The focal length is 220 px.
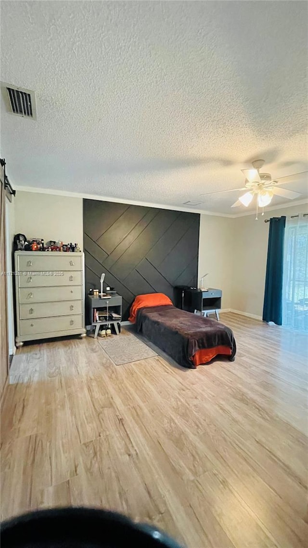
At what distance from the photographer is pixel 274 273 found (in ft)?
15.4

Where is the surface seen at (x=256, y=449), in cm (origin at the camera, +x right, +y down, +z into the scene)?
(74, 126, 160)

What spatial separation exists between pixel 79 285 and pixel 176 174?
2303 millimetres

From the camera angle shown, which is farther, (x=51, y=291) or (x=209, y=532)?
(x=51, y=291)

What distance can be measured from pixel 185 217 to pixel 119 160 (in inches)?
111

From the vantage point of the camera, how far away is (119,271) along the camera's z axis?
449 centimetres

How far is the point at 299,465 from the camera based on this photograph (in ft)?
4.87

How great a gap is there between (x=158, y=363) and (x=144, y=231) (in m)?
2.73

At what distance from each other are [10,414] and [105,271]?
2.78 metres

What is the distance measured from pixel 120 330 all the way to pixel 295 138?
369cm

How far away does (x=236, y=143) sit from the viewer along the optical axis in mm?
2201

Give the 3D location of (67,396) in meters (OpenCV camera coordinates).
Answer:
(-0.85, 1.20, 2.18)

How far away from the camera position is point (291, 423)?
1.87 m

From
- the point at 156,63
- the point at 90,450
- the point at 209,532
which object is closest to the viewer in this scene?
the point at 209,532

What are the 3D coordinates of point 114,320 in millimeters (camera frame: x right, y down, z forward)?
(-706, 835, 3998)

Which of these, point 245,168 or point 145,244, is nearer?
point 245,168

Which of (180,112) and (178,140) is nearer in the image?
(180,112)

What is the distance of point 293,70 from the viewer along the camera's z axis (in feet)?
4.42

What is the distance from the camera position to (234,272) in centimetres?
598

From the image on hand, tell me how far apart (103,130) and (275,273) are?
4206 mm

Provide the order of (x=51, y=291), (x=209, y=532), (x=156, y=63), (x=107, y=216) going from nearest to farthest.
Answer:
(x=209, y=532) < (x=156, y=63) < (x=51, y=291) < (x=107, y=216)

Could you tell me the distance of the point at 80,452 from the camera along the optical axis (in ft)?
5.08

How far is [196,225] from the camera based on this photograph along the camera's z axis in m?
5.38
